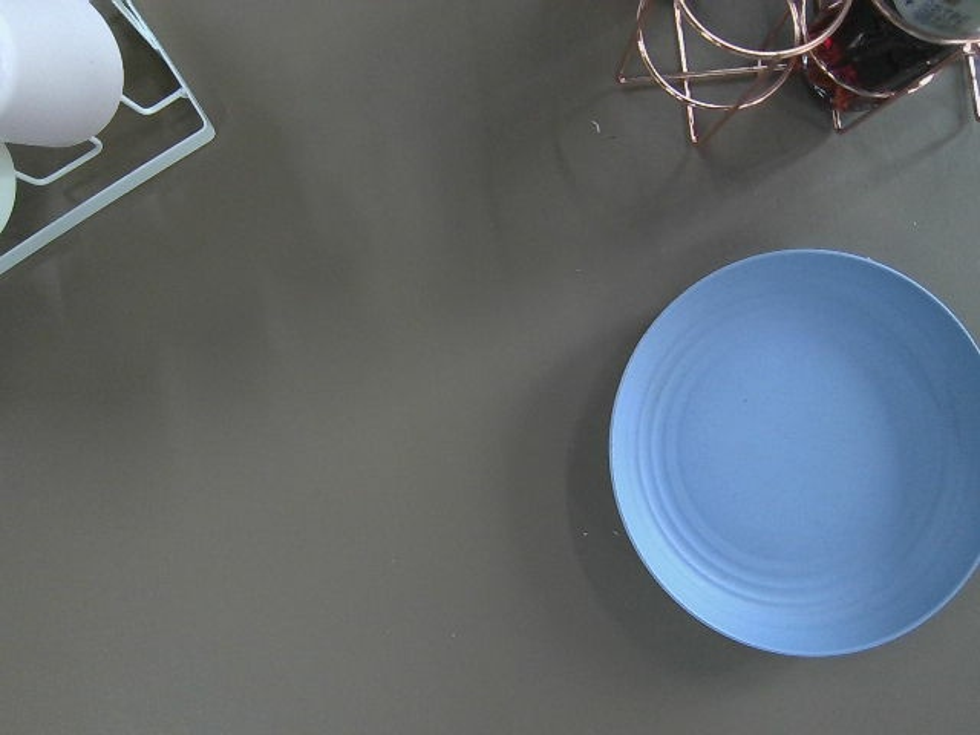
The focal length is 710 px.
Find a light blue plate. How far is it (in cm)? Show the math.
Position in the image: (804, 452)
Edges: (793, 250), (793, 654)
Size in pixels = 654 - 250 = 404 px
Physical size ≈ 22.8 cm
Depth = focal length · physical size / size in pixels = 710 · 22.8 / 404 = 40.1 cm
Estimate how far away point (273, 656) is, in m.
0.406
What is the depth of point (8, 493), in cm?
40.5
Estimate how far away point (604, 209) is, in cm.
42.4
